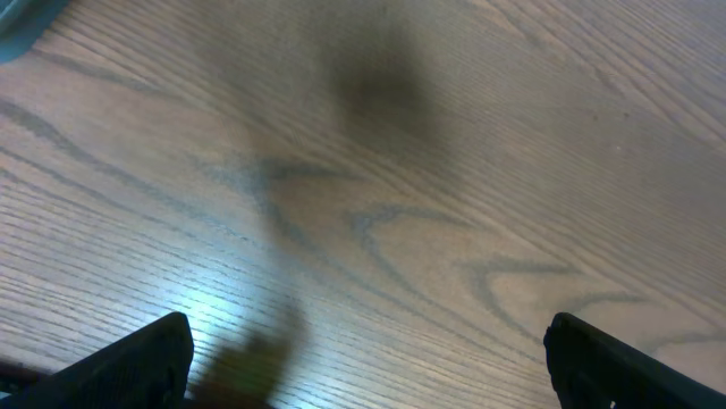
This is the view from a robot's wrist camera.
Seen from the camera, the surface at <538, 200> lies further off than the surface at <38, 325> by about 92 millimetres.
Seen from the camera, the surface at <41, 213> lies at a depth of 238 millimetres.
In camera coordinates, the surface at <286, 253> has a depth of 273 millimetres.
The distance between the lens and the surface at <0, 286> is 231 millimetres.
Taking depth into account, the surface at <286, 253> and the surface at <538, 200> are 222 millimetres apart.
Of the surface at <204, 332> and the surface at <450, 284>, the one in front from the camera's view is the surface at <204, 332>.
